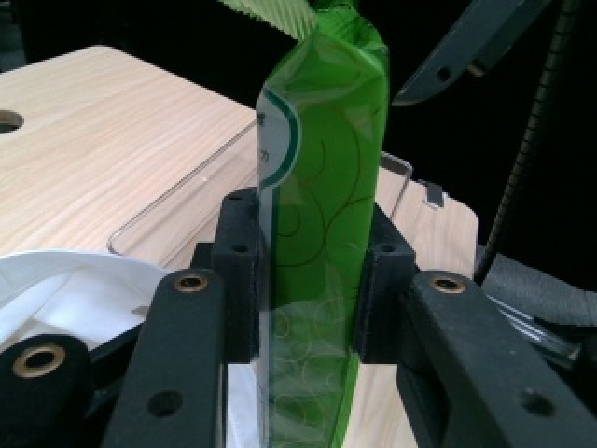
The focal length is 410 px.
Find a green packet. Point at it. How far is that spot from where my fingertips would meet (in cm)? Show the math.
Where the fingertips would meet: at (304, 231), depth ~ 11.2 cm
Green packet: at (321, 107), depth ~ 7.0 cm
Ahead = object depth - fingertip depth = 7.0 - 11.2 = -4.2 cm
Right of the fingertips ~ -0.1 cm
Down from the fingertips ~ -2.2 cm
Distance = sqrt(ahead**2 + right**2 + down**2) = sqrt((-4.2)**2 + (-0.1)**2 + (-2.2)**2) = 4.7 cm
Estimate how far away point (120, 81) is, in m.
0.551
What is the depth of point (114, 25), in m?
1.362
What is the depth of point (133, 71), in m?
0.576
